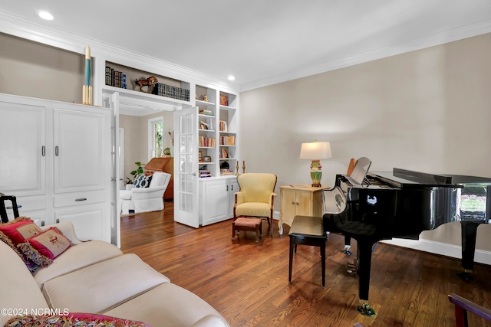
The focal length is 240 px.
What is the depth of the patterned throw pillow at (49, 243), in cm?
172.1
